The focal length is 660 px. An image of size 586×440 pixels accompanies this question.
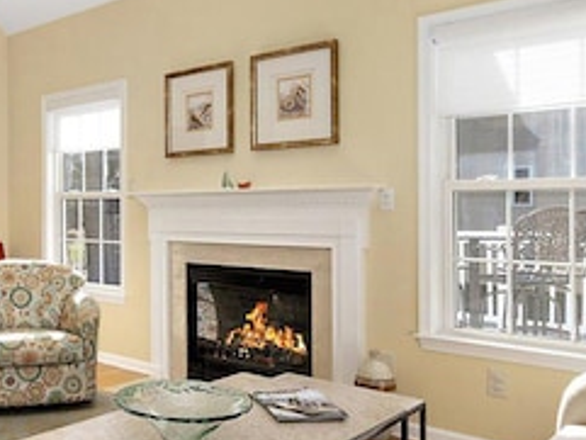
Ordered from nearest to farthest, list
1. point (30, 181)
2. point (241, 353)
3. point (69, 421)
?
1. point (69, 421)
2. point (241, 353)
3. point (30, 181)

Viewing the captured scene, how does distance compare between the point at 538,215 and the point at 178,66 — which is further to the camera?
the point at 178,66

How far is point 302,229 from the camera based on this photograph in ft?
12.6

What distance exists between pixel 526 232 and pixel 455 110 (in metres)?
0.67

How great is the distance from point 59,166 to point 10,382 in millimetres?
2258

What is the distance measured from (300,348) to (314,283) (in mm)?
433

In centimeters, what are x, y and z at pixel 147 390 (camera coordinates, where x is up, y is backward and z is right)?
(-59, -226, -52)

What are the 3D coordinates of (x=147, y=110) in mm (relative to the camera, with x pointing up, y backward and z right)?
(784, -4609, -1057)

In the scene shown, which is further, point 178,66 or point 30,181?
point 30,181

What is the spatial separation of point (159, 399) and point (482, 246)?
2029 mm

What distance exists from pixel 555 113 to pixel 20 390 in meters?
3.04

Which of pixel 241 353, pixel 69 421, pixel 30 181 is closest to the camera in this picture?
pixel 69 421

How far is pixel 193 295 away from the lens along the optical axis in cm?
434

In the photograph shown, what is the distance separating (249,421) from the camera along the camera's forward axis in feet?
7.52

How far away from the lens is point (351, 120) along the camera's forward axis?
3.81m

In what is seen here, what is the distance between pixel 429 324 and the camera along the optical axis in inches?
143

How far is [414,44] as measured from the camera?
3.61 metres

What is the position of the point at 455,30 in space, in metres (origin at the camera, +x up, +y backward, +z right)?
(0.94, -3.56, 0.75)

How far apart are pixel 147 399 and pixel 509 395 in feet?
6.42

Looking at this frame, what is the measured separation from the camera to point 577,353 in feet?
10.9

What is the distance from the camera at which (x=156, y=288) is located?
4.41 meters

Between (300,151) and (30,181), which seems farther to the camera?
(30,181)

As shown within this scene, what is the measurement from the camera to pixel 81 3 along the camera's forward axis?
4.84 meters
